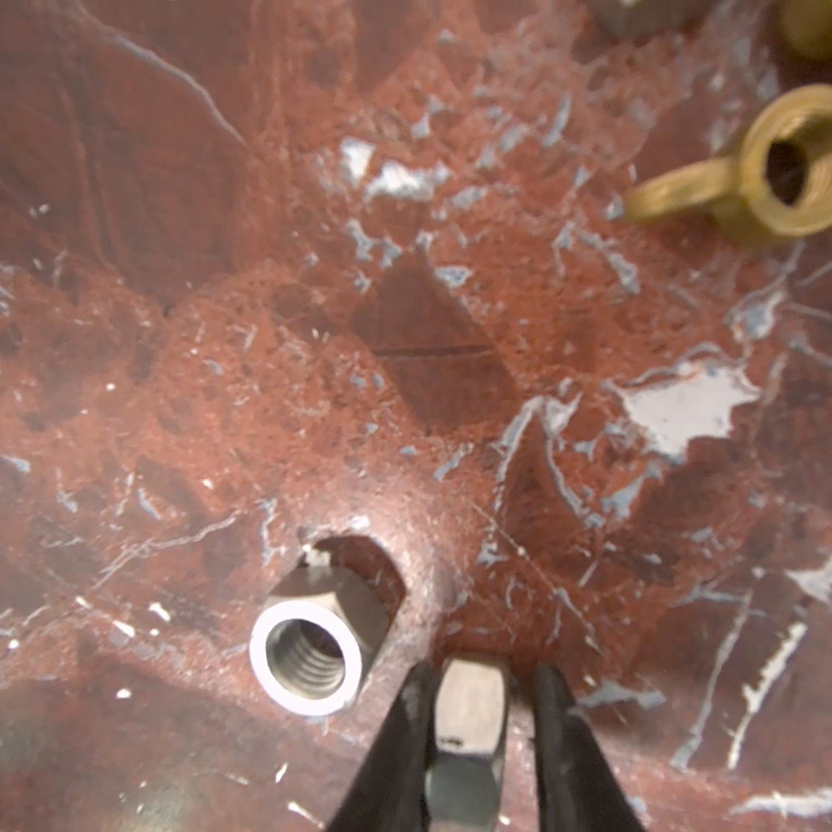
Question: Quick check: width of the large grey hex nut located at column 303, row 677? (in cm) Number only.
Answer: 2.3

